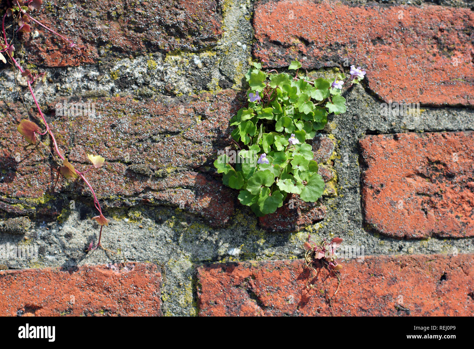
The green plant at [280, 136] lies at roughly 0.285 m from the camera.
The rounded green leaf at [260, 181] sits 0.278 m from the camera.
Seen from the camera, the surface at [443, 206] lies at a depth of 0.301 m.
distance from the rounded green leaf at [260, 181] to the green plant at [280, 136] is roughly 0.032 m
